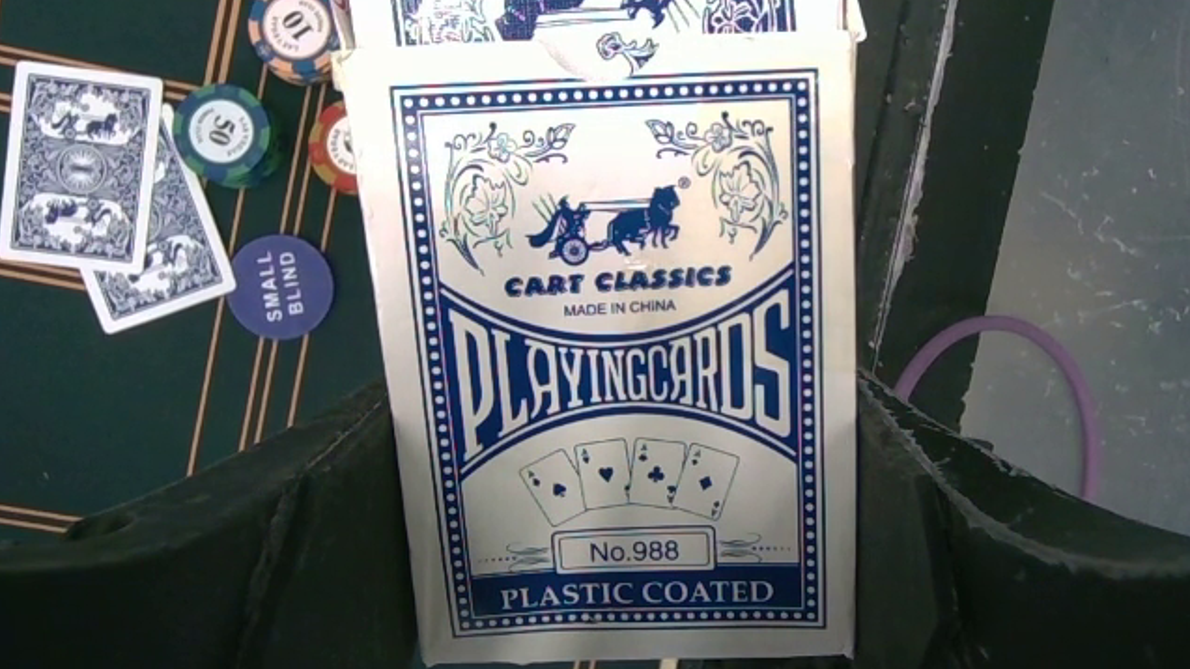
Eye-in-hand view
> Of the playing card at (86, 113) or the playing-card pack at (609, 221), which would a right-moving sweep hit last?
the playing-card pack
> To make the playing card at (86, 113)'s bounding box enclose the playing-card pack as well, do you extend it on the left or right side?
right
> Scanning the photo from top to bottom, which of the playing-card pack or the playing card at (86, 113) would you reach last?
the playing-card pack
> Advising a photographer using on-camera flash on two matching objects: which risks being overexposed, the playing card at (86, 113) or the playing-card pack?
the playing-card pack
